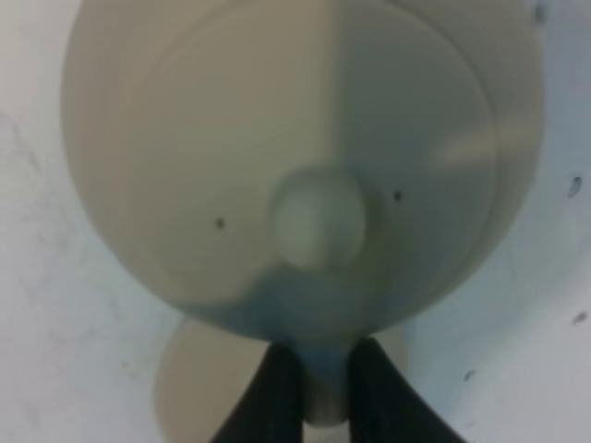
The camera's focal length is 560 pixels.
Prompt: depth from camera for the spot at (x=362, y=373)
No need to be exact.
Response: 0.10 m

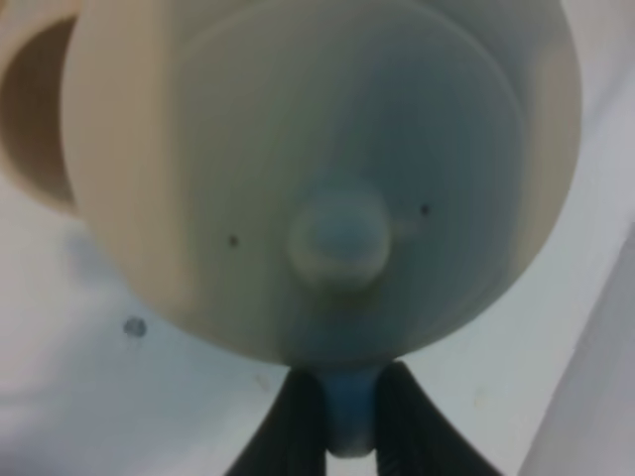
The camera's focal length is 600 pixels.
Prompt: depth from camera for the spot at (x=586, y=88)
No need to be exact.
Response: 0.28 m

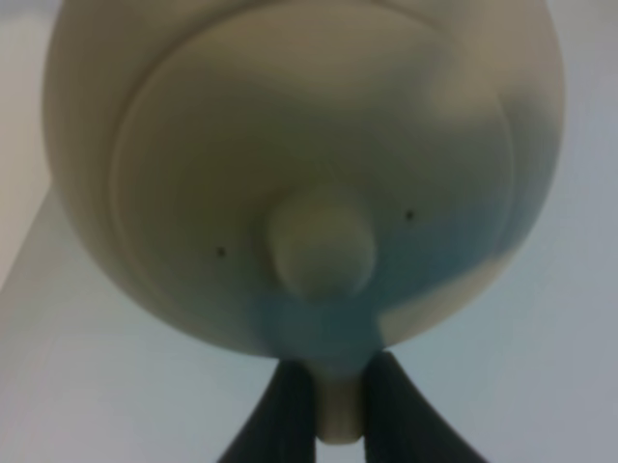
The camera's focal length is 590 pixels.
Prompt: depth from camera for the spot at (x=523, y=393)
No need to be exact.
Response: 0.30 m

